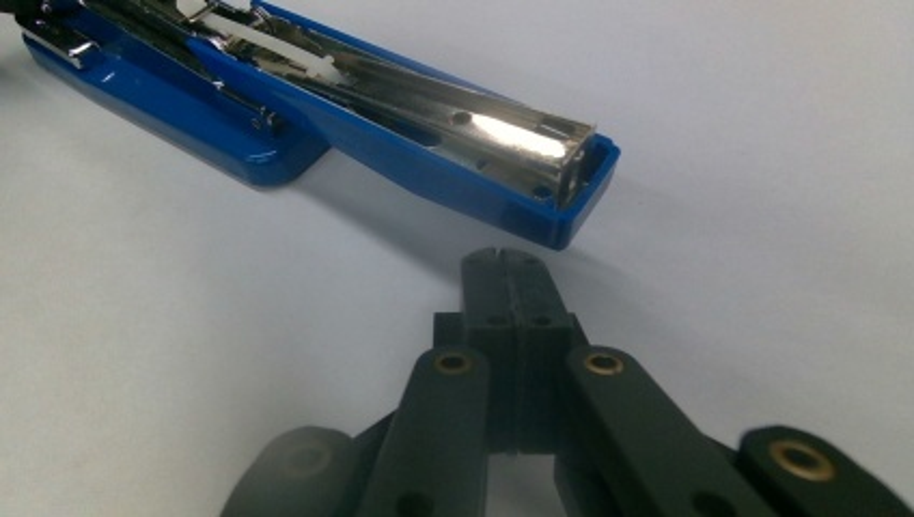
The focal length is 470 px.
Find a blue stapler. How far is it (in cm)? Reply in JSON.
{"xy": [261, 89], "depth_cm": 12.0}
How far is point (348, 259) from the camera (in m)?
0.12
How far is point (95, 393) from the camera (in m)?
0.11
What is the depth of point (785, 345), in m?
0.11
